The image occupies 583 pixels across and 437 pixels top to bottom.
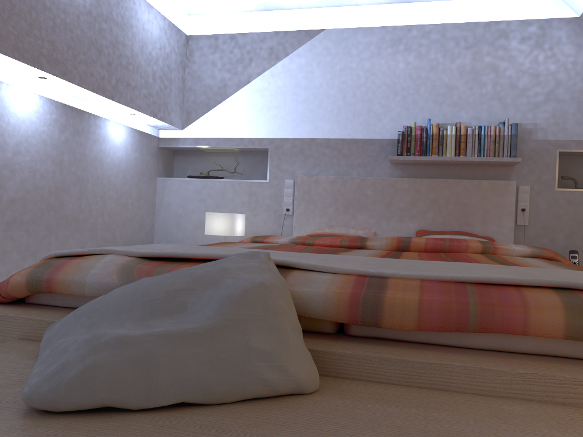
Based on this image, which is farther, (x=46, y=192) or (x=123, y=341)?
(x=46, y=192)

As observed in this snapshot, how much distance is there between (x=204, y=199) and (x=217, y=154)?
53 cm

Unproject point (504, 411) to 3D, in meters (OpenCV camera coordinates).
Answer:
(0.36, 0.33, 0.86)

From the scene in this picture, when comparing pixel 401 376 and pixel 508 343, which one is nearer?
pixel 401 376

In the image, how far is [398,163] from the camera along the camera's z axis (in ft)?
13.0

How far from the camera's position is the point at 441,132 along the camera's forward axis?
12.2 feet

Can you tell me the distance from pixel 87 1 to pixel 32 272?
240 centimetres

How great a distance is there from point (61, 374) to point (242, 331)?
0.29m

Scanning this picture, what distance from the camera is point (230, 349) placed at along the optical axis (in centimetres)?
86

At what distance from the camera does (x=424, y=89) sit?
3923 mm

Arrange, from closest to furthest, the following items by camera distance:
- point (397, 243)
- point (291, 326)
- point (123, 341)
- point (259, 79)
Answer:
1. point (123, 341)
2. point (291, 326)
3. point (397, 243)
4. point (259, 79)

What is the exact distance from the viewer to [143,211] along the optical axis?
14.0 ft

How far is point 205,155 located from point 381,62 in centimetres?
178

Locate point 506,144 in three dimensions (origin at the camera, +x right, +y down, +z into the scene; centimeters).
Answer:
(153, -53, 358)

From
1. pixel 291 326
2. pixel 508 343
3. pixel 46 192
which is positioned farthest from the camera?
pixel 46 192

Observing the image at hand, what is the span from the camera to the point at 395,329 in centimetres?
111

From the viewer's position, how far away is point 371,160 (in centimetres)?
401

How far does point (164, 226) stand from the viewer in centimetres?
444

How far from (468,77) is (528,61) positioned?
428 mm

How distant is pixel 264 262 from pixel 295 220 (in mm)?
2898

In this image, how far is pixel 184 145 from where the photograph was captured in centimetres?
441

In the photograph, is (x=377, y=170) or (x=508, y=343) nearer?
(x=508, y=343)

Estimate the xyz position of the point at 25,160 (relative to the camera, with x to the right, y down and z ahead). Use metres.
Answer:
(-1.56, -0.34, 2.96)
